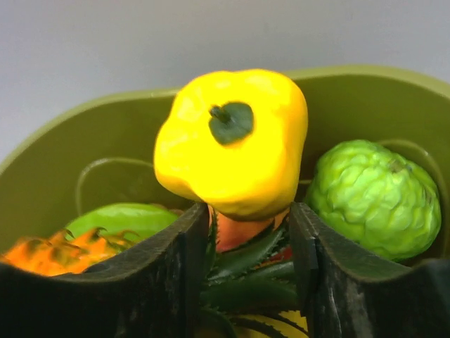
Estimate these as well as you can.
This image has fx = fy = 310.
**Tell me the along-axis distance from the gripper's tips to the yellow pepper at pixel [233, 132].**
0.9 cm

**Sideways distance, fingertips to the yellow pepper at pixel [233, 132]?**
Left by 0.5 cm

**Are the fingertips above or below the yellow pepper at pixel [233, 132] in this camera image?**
Below

